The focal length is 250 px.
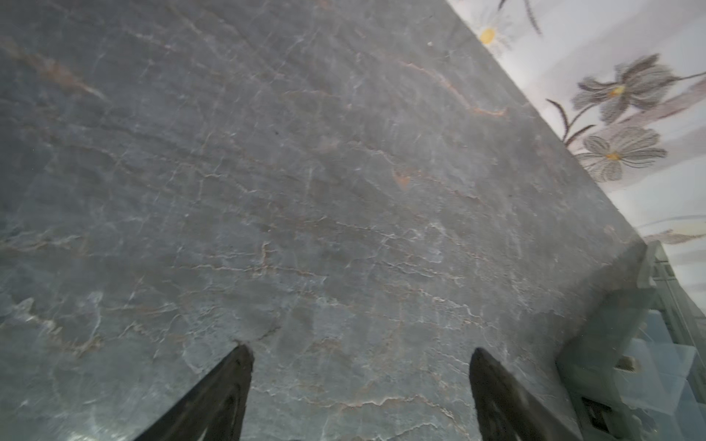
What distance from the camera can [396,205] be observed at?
0.729 ft

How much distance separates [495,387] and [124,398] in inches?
6.74

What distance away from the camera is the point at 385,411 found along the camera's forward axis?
17.9 centimetres

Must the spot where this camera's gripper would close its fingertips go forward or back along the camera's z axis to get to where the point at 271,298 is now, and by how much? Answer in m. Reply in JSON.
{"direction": "forward", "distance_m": 0.067}

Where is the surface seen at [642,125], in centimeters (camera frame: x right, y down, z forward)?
(41.4, -12.6, 36.0)

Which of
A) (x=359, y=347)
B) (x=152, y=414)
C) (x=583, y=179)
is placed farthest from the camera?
(x=583, y=179)

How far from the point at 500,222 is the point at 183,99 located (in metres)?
0.31

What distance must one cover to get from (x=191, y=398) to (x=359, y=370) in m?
0.13

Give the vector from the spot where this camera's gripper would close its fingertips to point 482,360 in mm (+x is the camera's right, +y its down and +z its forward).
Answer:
(41, -5, -12)

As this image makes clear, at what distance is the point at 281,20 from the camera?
0.21m

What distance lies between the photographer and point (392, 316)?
197mm

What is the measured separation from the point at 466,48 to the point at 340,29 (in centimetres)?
18.7

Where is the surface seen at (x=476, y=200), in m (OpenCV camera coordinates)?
(0.128, -0.017, 0.270)

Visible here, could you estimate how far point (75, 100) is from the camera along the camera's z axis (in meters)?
0.14

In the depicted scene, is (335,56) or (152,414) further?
(335,56)

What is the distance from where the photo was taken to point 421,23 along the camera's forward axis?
0.29 metres

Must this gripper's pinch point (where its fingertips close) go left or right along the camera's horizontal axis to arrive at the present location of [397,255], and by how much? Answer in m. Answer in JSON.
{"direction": "right", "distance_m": 0.032}

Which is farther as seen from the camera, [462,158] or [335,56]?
[462,158]

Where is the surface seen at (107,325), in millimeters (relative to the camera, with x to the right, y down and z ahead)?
(-130, 52, 127)

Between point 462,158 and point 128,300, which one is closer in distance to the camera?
point 128,300

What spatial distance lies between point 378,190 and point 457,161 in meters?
0.11

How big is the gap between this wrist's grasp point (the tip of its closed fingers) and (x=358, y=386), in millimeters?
100

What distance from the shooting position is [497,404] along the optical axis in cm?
7.3

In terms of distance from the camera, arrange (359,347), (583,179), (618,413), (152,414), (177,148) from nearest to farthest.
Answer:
(152,414) < (177,148) < (359,347) < (618,413) < (583,179)

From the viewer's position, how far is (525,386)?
0.798 feet

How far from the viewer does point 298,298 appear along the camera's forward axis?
17.0cm

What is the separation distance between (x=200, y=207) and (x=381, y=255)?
13.3 cm
